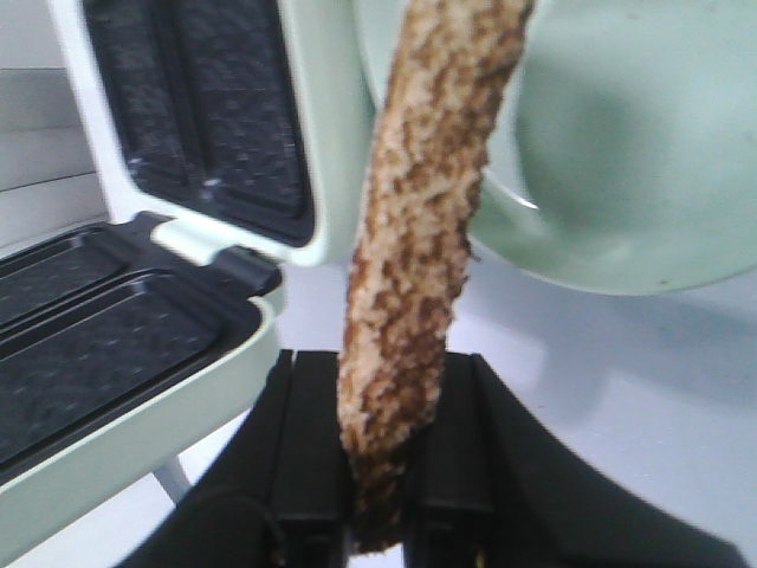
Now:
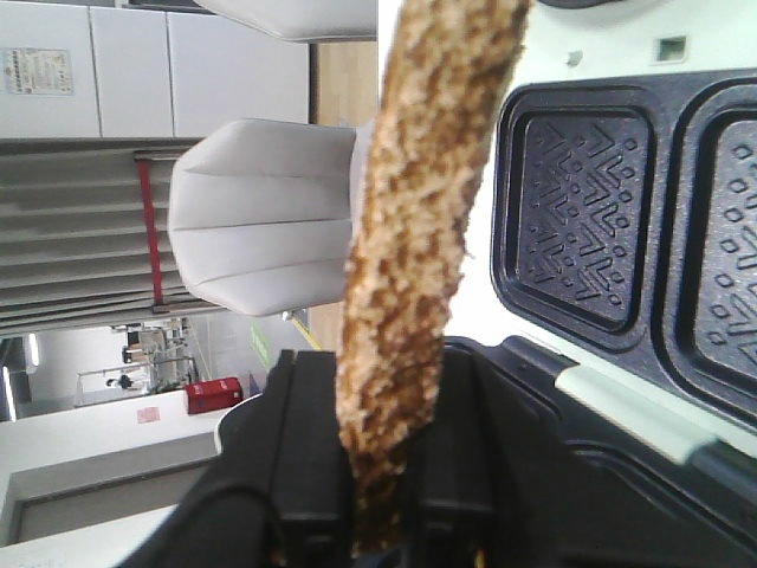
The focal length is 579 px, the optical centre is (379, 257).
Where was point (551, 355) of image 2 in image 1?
[158, 215]
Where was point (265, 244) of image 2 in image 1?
[46, 203]
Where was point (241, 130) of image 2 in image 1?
out of view
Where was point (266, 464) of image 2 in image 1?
on the gripper
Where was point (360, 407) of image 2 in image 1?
moved
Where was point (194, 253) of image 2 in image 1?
out of view
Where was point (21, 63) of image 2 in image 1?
out of view
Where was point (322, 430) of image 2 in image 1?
on the gripper
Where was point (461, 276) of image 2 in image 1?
moved
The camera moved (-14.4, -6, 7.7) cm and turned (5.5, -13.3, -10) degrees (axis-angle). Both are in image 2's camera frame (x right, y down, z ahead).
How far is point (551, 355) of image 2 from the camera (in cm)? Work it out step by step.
In image 1: (158, 215)
Lens distortion: small
Without the rotation = (158, 215) rotated by (-5.5, 13.3, 10) degrees = (307, 247)
Disparity in x = 307 - 551 = -244 px
Pixels from centre = 307 - 379 = -72 px
Depth = (focal length * move right - pixels from centre * move ahead) / disparity = (579 * (-14.4) - (-72) * 7.7) / (-244) = (-8337.6 - (-554.4)) / (-244) = -7783.2 / (-244) = 31.9 cm
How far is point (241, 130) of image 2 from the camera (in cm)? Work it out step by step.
In image 1: out of view, so can't triangulate
Depth ≈ 136.7 cm
